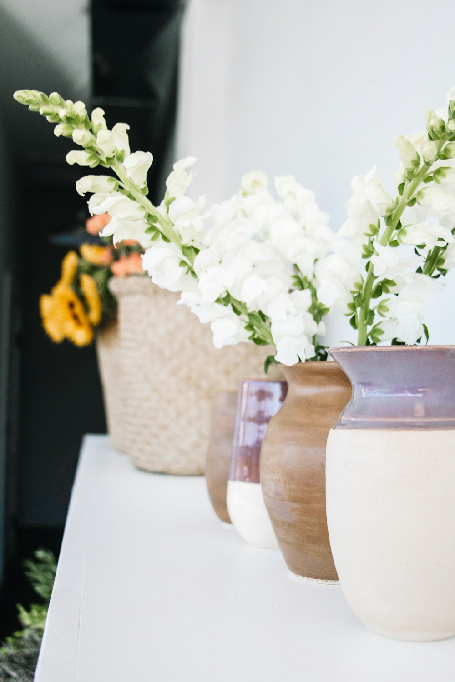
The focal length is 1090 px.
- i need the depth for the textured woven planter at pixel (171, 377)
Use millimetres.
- ~1452 mm
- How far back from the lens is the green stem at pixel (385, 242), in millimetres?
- ~848 mm
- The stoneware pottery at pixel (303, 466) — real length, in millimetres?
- ~178 mm
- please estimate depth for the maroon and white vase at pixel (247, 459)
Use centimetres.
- ~104.8 cm
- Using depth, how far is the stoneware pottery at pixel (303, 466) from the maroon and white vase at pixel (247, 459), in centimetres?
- ~16.0 cm
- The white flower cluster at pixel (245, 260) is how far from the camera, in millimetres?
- ~886 mm
